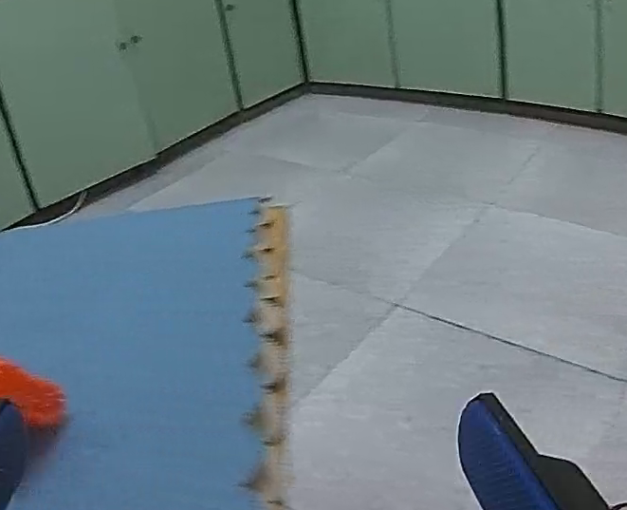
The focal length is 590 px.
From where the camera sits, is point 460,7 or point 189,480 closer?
point 189,480

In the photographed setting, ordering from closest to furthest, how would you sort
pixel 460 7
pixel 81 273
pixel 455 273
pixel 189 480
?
pixel 189 480
pixel 81 273
pixel 455 273
pixel 460 7

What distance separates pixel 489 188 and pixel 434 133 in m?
0.470

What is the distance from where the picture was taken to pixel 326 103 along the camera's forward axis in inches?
96.30

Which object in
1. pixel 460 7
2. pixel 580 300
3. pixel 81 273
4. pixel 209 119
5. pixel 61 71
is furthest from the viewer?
pixel 209 119

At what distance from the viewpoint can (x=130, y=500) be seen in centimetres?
23.5

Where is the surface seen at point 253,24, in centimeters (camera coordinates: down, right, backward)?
(-93.3, -22.7, -222.6)

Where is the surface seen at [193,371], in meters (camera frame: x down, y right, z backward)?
(0.063, -0.064, -0.304)

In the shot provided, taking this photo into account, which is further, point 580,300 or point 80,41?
point 80,41

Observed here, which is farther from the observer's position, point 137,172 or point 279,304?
point 137,172

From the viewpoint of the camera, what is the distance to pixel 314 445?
89.8 centimetres

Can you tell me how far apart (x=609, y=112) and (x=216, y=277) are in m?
1.837

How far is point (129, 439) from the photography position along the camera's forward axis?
268 millimetres

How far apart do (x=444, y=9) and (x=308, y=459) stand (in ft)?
5.597

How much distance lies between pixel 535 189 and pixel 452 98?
2.477 feet

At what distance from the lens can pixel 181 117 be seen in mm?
2044

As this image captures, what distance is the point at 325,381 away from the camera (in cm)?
102.7

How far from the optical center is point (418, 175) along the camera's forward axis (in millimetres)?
1701

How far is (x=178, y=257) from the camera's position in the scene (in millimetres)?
415

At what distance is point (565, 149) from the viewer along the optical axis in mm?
1722

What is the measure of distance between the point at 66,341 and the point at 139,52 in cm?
171.3

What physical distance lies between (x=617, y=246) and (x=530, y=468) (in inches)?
52.75

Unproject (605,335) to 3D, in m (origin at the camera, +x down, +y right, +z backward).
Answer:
(0.154, 0.561, -1.008)
